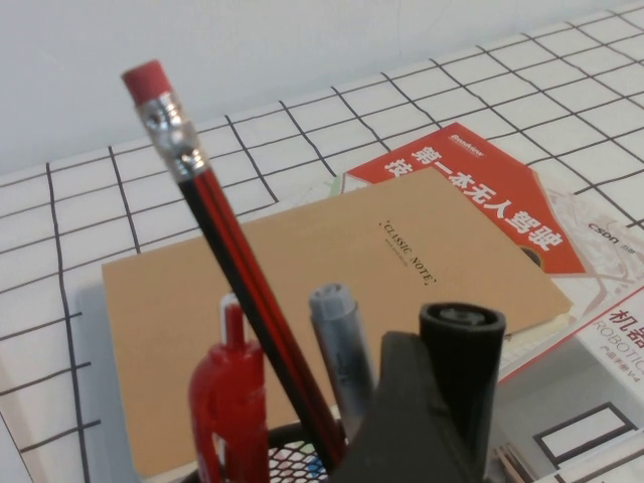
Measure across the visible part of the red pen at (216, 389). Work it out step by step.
Actual span ≈ 1.6 cm
Edge pixels: (188, 391), (264, 388)
Span in pixels = √((264 - 188)² + (391 - 388)²) = 76 px
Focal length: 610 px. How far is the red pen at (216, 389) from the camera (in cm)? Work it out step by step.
Distance = focal length × actual span / span in pixels = 610 × 1.6 / 76 = 12.8 cm
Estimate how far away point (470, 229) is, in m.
0.338
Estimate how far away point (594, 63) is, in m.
0.519
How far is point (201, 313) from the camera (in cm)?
32.4
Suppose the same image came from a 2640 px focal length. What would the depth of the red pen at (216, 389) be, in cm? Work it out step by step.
Distance = focal length × actual span / span in pixels = 2640 × 1.6 / 76 = 55.6 cm
